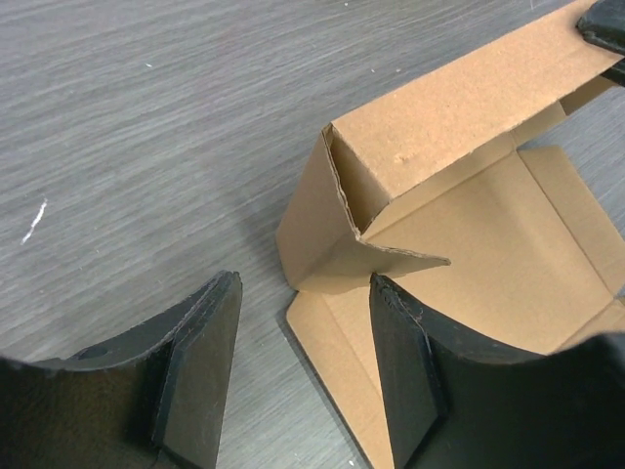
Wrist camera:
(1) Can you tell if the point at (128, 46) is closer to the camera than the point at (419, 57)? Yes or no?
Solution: Yes.
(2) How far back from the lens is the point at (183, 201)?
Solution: 22.0 cm.
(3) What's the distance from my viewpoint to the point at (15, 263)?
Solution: 19.0 cm.
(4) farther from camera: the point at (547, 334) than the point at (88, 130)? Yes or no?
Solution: Yes.
